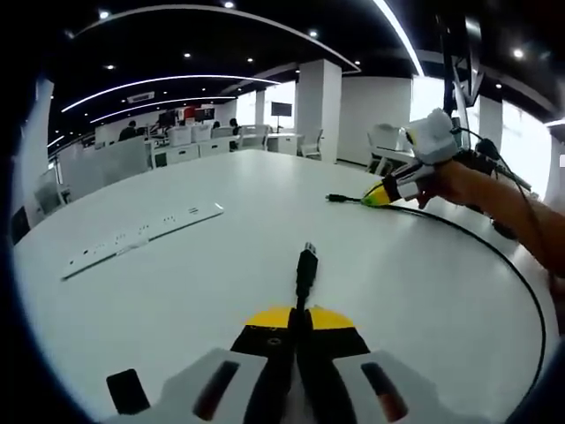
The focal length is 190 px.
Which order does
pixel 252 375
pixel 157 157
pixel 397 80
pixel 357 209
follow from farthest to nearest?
pixel 397 80 > pixel 157 157 > pixel 357 209 > pixel 252 375

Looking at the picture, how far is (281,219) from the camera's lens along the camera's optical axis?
25.2cm

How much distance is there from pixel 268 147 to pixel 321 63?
253.9cm

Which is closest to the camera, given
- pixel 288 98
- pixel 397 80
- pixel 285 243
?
pixel 285 243

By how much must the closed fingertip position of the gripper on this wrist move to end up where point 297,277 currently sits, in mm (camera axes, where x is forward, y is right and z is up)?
(22, 5, 2)

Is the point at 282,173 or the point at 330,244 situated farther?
the point at 282,173

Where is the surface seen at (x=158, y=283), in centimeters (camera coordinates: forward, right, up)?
(13.3, -12.9, -6.1)

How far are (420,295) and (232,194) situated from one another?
32.4 centimetres

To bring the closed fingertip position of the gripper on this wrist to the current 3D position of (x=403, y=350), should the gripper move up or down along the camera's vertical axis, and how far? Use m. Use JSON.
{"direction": "down", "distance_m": 0.042}

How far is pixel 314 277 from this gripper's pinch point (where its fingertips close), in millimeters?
31

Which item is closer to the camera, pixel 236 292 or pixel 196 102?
pixel 236 292

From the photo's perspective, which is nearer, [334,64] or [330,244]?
[330,244]

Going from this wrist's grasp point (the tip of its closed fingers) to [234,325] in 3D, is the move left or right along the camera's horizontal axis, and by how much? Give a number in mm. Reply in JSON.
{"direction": "left", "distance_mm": 41}

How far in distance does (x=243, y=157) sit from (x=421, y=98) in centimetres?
445.0

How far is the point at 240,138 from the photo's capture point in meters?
2.182

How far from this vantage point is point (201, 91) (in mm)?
4898

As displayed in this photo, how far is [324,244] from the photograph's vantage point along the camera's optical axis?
20.4 cm

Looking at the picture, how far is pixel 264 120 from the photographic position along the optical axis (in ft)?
18.696

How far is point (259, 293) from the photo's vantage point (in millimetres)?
140

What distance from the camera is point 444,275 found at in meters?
0.149

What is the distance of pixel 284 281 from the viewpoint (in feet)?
0.507

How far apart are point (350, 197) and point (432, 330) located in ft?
0.896

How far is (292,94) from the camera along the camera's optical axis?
4762 millimetres

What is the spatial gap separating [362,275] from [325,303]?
50mm

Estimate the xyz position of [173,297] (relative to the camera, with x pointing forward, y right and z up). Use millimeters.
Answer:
(123, -104, -67)

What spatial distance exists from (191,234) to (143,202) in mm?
216

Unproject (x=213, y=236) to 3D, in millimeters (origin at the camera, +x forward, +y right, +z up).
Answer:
(209, -99, -22)
